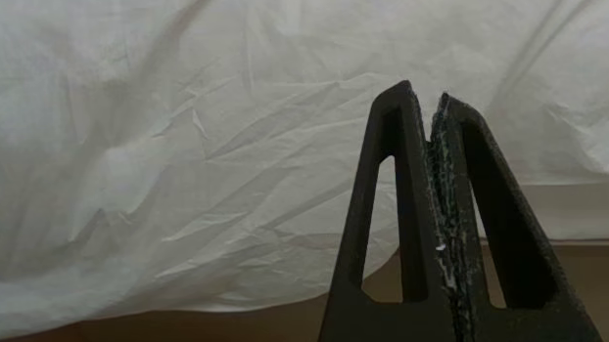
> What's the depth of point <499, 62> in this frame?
Approx. 44.3 centimetres
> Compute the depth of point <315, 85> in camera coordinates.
Approx. 46.4 centimetres
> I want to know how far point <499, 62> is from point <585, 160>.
Approx. 11.4 centimetres
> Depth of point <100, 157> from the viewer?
Approx. 52.6 centimetres
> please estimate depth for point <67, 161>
Approx. 52.7 centimetres
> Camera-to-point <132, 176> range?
Approx. 52.4 centimetres
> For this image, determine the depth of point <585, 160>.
Approx. 48.0 centimetres
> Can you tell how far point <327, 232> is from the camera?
Approx. 51.1 centimetres
